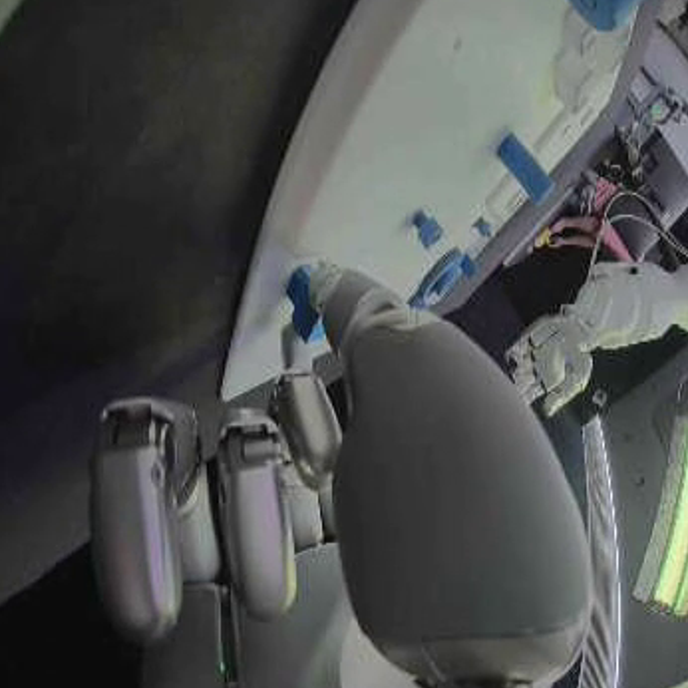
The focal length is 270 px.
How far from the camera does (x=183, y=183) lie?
0.231 ft

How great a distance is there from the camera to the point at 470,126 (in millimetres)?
101

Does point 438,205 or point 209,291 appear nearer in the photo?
point 209,291

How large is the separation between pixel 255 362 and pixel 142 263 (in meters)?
0.10

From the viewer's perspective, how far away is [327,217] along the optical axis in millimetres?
99

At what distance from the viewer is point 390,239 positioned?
5.74 inches

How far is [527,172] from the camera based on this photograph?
4.85 inches

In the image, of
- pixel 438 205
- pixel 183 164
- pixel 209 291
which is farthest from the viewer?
pixel 438 205

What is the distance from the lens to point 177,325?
0.11 meters

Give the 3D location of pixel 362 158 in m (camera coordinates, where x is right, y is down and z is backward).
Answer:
(0.006, -0.051, -0.085)

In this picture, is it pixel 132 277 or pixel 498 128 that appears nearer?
pixel 132 277

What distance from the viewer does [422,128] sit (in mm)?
88

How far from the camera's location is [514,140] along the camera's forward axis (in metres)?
0.12

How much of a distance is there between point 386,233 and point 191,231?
0.09 m

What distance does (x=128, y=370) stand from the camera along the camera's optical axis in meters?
0.10

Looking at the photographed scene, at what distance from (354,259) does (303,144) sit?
0.209 feet

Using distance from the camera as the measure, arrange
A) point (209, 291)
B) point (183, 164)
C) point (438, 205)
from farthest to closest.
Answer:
point (438, 205), point (209, 291), point (183, 164)

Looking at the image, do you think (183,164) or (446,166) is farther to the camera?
(446,166)

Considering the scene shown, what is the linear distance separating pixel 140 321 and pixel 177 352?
0.102 feet

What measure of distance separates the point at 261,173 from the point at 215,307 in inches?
2.19

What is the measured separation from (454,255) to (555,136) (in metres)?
0.15

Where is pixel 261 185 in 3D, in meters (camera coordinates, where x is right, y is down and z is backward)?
(-0.030, -0.046, -0.091)

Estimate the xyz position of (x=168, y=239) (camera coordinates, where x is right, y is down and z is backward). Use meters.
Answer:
(-0.059, -0.029, -0.079)
